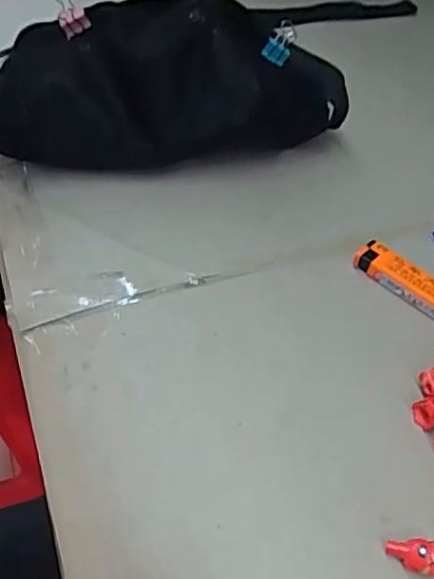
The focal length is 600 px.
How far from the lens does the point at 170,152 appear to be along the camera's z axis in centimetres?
50.1

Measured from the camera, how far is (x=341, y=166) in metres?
0.532

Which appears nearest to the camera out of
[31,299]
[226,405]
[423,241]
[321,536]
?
[321,536]

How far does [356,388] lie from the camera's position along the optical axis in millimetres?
362

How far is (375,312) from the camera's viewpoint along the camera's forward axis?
0.401 meters

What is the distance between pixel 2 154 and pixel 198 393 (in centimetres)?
26.8

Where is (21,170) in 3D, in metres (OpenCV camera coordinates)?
(-0.158, -0.091, 0.503)

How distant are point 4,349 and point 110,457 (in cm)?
44.4

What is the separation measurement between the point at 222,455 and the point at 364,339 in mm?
121

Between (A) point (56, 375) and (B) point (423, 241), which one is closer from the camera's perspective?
(A) point (56, 375)

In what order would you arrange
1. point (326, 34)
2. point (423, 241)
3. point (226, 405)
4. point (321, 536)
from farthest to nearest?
point (326, 34) → point (423, 241) → point (226, 405) → point (321, 536)

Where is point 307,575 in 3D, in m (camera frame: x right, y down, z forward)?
(0.045, 0.144, 0.286)

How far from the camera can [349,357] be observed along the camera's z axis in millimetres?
378

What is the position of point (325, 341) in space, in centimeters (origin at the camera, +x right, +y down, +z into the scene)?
(6.8, 3.6, 38.5)

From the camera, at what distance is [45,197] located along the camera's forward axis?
0.485 m

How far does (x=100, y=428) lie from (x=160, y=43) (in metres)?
0.274

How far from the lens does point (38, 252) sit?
44.6 centimetres

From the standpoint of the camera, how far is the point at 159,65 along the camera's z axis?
1.484ft

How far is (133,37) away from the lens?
45.7cm

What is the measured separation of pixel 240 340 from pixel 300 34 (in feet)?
1.280

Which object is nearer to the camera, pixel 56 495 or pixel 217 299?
pixel 56 495

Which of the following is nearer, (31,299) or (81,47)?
(31,299)

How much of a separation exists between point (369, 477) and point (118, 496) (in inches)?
5.50
